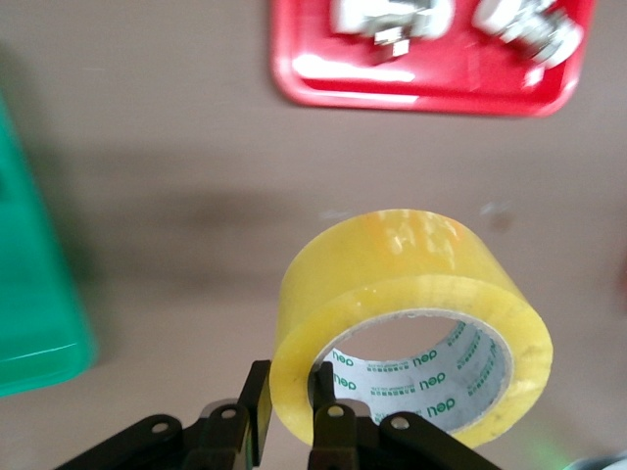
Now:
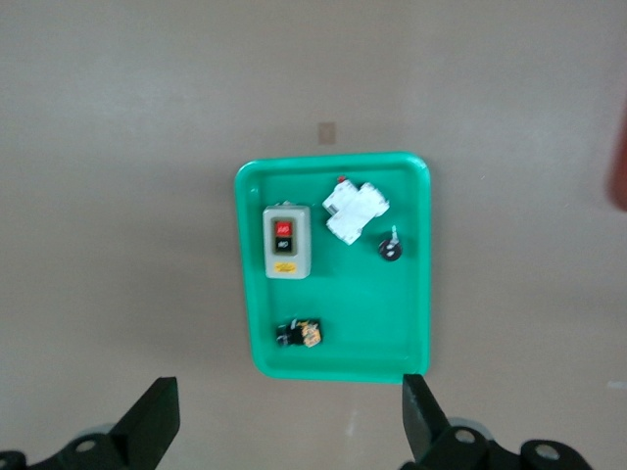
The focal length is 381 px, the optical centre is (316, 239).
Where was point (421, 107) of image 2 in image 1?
out of view
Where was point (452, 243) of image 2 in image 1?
[74, 175]
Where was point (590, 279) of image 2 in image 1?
[265, 199]
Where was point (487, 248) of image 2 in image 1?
[127, 176]
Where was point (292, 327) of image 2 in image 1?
out of view
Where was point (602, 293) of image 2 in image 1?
[283, 214]
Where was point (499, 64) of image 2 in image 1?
out of view
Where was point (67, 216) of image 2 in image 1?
out of view
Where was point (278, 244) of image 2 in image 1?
out of view
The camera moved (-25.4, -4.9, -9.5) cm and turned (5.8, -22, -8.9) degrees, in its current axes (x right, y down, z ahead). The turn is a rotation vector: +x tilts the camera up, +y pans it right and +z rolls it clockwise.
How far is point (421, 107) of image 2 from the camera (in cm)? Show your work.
In image 1: out of view, so can't triangulate
Depth by eye ≈ 48.2 cm
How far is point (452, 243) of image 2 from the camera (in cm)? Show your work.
In image 1: (74, 175)
Lens distortion: small
Corrected for the turn = (74, 175) rotated by (-5.8, 22, 8.9) degrees = (255, 200)
Parallax in x = 255 - 452 = -197 px
Pixels from centre = 255 - 316 = -61 px
Depth = (focal length · move right - pixels from centre · move ahead) / parallax = (381 · (-25.4) - (-61) · (-9.5)) / (-197) = (-9677.4 - 579.5) / (-197) = -10256.9 / (-197) = 52.1 cm
